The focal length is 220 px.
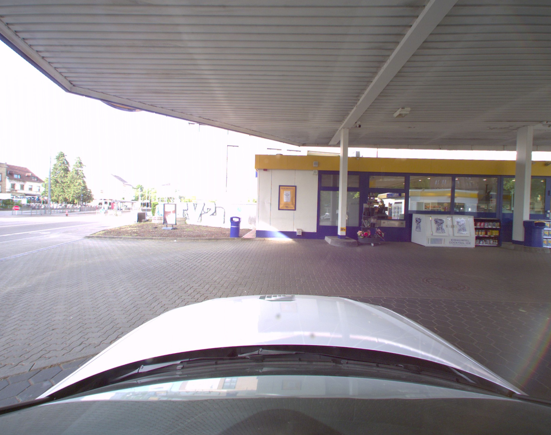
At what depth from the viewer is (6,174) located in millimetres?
61208

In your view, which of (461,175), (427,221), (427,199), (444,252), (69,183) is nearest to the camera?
(444,252)

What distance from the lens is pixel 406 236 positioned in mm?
9281

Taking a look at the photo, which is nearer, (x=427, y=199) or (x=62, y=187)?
(x=427, y=199)

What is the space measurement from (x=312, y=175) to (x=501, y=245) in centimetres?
786

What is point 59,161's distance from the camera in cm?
6297

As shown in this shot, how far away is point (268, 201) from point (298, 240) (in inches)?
81.6

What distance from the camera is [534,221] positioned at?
317 inches

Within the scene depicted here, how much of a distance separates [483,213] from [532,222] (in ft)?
4.66

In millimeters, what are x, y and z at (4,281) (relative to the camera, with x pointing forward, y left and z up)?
(4791, 5947, -1378)

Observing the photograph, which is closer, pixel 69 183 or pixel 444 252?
pixel 444 252

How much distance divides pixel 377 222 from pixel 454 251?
8.79 feet

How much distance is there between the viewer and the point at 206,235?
1033cm

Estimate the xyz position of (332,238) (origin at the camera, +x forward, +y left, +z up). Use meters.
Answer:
(8.58, -2.25, -0.79)

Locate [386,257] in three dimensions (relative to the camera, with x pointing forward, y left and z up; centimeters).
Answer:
(660, -333, -117)

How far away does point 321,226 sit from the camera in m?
9.36

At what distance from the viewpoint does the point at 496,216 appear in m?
9.15

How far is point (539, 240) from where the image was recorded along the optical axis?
7825 mm

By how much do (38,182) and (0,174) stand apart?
377 inches

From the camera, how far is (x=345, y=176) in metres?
8.35

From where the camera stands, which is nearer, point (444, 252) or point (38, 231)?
point (444, 252)

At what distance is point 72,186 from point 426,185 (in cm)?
8414

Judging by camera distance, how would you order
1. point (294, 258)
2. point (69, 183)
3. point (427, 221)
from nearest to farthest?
point (294, 258)
point (427, 221)
point (69, 183)
